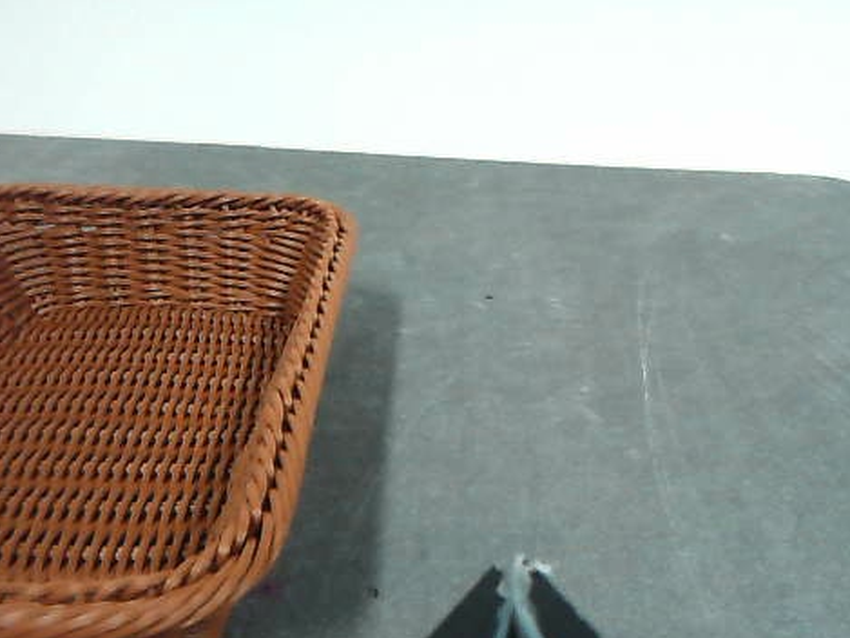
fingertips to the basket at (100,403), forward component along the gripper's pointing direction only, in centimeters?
Around 21.3 cm to go.
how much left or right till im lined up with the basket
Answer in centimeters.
17.8 cm to the left, roughly.
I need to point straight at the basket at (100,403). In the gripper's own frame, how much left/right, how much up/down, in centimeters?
It's 17.8 cm to the left and 4.4 cm down.
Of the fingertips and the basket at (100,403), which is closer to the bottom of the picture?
The fingertips are closer to the bottom edge than the basket at (100,403).
